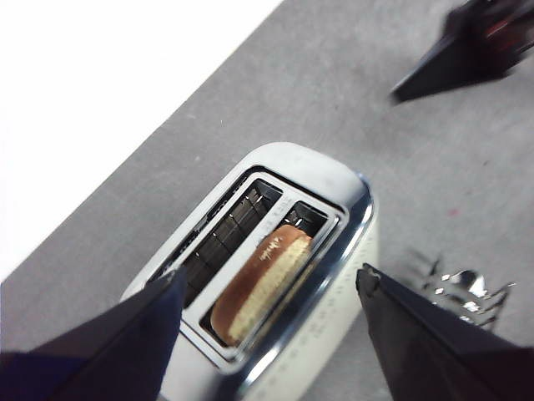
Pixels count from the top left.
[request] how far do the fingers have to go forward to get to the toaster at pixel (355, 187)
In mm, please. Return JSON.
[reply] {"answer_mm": 227}
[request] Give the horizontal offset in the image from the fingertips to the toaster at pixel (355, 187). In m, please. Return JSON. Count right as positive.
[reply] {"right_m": 0.074}
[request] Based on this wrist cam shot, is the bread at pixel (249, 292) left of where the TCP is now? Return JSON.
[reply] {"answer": true}
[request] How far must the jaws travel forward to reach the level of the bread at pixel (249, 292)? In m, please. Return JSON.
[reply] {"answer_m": 0.162}
